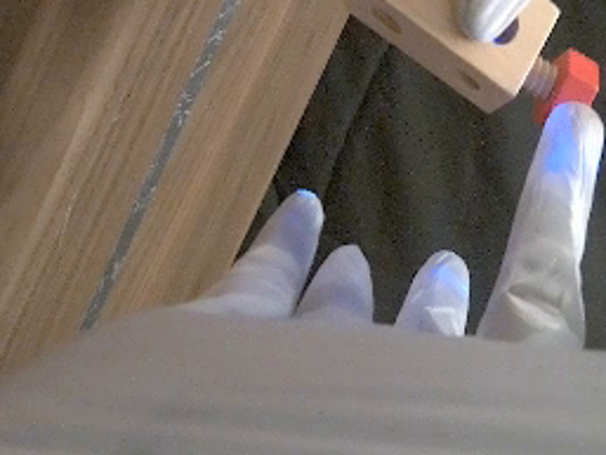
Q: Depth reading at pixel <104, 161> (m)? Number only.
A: 0.331
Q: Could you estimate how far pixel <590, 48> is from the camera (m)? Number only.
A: 0.554
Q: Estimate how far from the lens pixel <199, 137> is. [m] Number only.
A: 0.421
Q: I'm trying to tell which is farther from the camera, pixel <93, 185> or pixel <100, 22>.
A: pixel <93, 185>
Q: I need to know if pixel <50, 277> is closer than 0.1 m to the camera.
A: No
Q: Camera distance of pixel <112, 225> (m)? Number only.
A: 0.369
